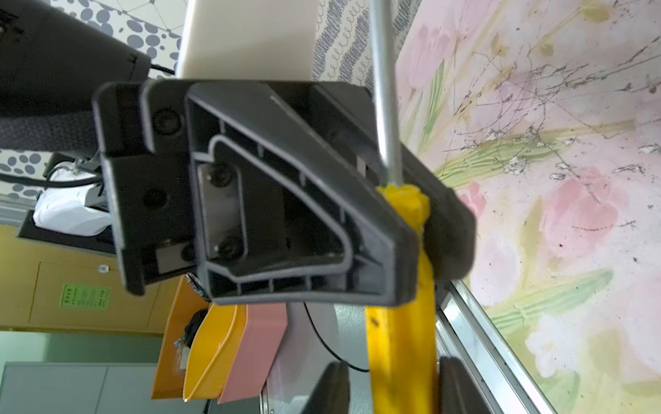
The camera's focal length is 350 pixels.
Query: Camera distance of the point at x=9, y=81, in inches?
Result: 6.1
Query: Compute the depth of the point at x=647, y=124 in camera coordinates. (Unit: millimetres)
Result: 221
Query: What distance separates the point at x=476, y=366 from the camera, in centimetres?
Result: 33.3
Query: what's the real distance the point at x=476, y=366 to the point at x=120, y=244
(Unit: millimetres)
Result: 320
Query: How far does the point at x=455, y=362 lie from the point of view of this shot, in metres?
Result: 0.089
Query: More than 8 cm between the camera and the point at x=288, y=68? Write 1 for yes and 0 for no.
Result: 1
